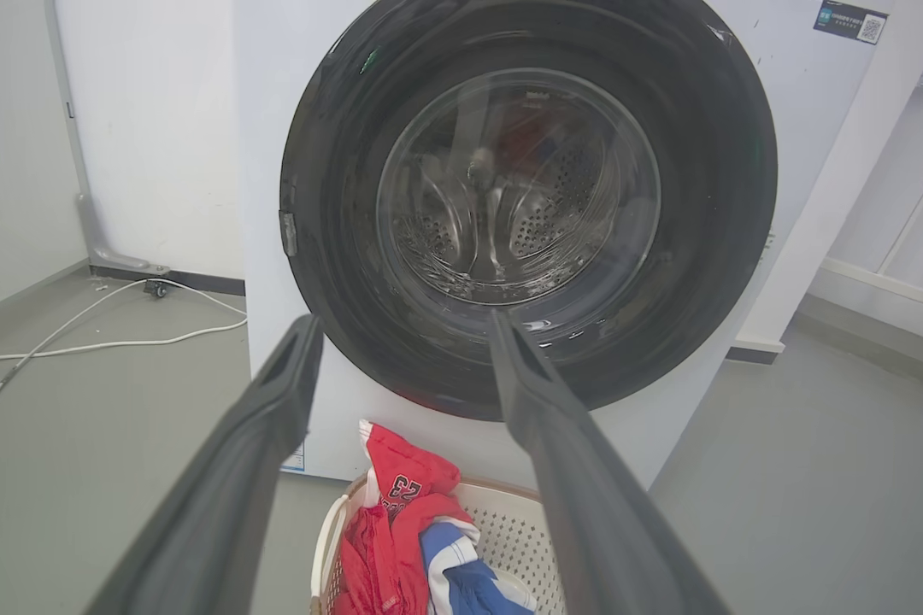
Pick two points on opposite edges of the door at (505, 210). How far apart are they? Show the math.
True span ≈ 48.6 cm
Opposite edges: (279, 210), (773, 210)
Span in the image = 773 - 279 = 494 px
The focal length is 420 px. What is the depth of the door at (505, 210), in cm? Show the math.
Distance from the camera = focal length * true span / span in the image = 420 * 48.6 / 494 = 41.3 cm
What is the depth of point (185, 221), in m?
1.125
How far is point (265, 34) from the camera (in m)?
0.391
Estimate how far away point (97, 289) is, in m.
1.139
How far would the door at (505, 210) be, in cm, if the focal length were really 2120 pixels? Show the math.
Distance from the camera = focal length * true span / span in the image = 2120 * 48.6 / 494 = 208.6 cm
